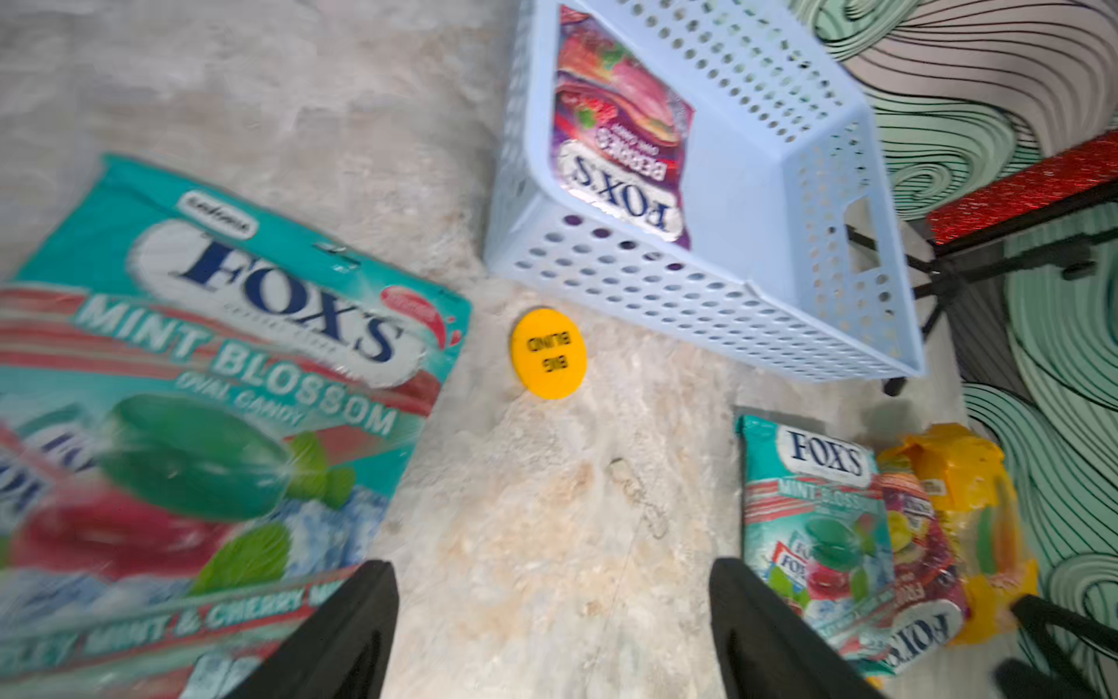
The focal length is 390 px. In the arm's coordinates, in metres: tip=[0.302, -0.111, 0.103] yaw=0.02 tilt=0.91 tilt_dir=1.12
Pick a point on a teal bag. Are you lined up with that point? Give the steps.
Teal bag: pixel (212, 392)
Going straight down, the gripper lands at: (442, 537)
Error right in the image ≈ -0.087 m
Error up in the image ≈ 0.049 m
Image right, in the arm's axes = (cos(yaw), sin(yaw)) = (cos(0.02), sin(0.02)) = (1.000, 0.020)
Image up, in the arm's axes = (-sin(yaw), cos(yaw)) = (-0.020, 1.000)
Move = error right · image right + error up · image up = -0.087 · (1.000, 0.020) + 0.049 · (-0.020, 1.000) = (-0.088, 0.047) m
Goal = tip + move = (0.302, -0.111) + (-0.088, 0.047) = (0.214, -0.064) m
Length of the move = √((-0.088)² + 0.047²) = 0.100 m
Lined up (within 0.02 m)? 0.100 ≥ 0.02, so no
